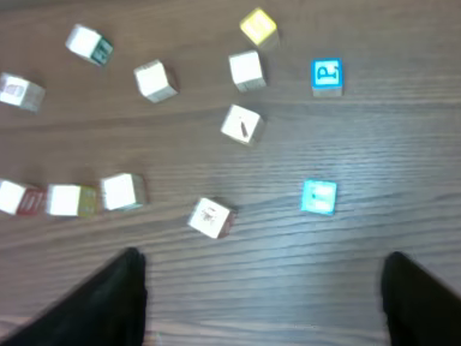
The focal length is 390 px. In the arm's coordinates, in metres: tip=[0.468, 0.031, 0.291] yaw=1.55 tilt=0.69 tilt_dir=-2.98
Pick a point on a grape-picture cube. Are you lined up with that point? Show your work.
Grape-picture cube: at (211, 219)
Going straight down, the gripper lands at: (318, 237)
Gap right in the image ≈ -0.099 m
Gap up in the image ≈ 0.016 m
Image right, in the arm's axes = (cos(yaw), sin(yaw)) = (cos(1.55), sin(1.55)) = (0.021, 1.000)
Image up, in the arm's axes = (-sin(yaw), cos(yaw)) = (-1.000, 0.021)
Move = gap right × image right + gap up × image up = -0.099 × (0.021, 1.000) + 0.016 × (-1.000, 0.021) = (-0.018, -0.099) m
New position = tip + move = (0.468, 0.031) + (-0.018, -0.099) = (0.450, -0.068) m
Distance to move = √((-0.018)² + (-0.099)²) = 0.101 m
Lined up (within 0.02 m)? 0.101 ≥ 0.02, so no
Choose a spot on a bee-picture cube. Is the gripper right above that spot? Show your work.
Bee-picture cube: at (89, 45)
Going straight down, the gripper lands at: (318, 237)
Gap right in the image ≈ -0.255 m
Gap up in the image ≈ 0.209 m
Image right, in the arm's axes = (cos(yaw), sin(yaw)) = (cos(1.55), sin(1.55)) = (0.021, 1.000)
Image up, in the arm's axes = (-sin(yaw), cos(yaw)) = (-1.000, 0.021)
Move = gap right × image right + gap up × image up = -0.255 × (0.021, 1.000) + 0.209 × (-1.000, 0.021) = (-0.214, -0.251) m
New position = tip + move = (0.468, 0.031) + (-0.214, -0.251) = (0.254, -0.220) m
Distance to move = √((-0.214)² + (-0.251)²) = 0.330 m
Lined up (within 0.02 m)? 0.330 ≥ 0.02, so no
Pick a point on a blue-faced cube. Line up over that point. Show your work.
Blue-faced cube: at (327, 67)
Going straight down, the gripper lands at: (318, 237)
Gap right in the image ≈ 0.013 m
Gap up in the image ≈ 0.164 m
Image right, in the arm's axes = (cos(yaw), sin(yaw)) = (cos(1.55), sin(1.55)) = (0.021, 1.000)
Image up, in the arm's axes = (-sin(yaw), cos(yaw)) = (-1.000, 0.021)
Move = gap right × image right + gap up × image up = 0.013 × (0.021, 1.000) + 0.164 × (-1.000, 0.021) = (-0.164, 0.016) m
New position = tip + move = (0.468, 0.031) + (-0.164, 0.016) = (0.304, 0.047) m
Distance to move = √((-0.164)² + 0.016²) = 0.165 m
Lined up to begin with (within 0.02 m)? 0.165 ≥ 0.02, so no
